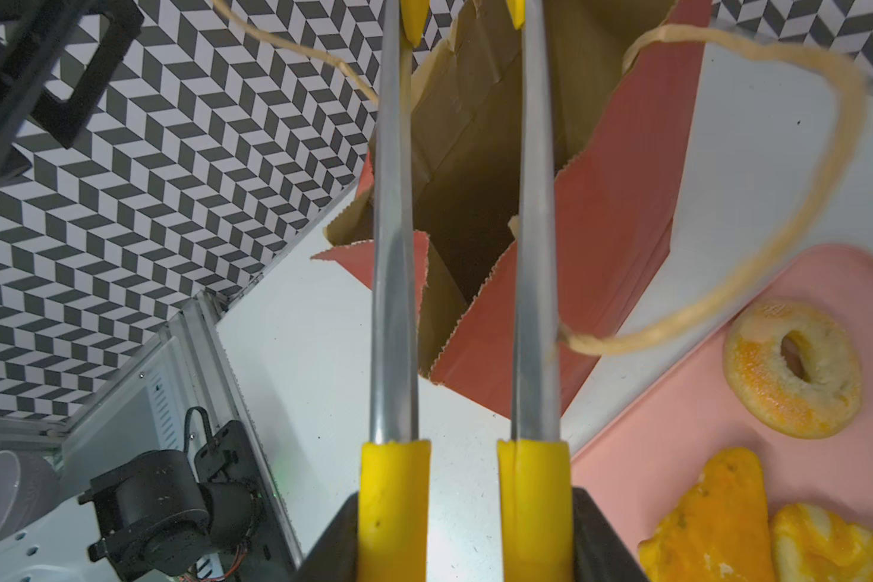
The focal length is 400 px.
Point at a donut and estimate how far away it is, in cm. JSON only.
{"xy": [794, 376], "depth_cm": 29.8}
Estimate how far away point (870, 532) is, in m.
0.262
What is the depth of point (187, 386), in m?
0.528
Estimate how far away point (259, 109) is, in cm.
48.3
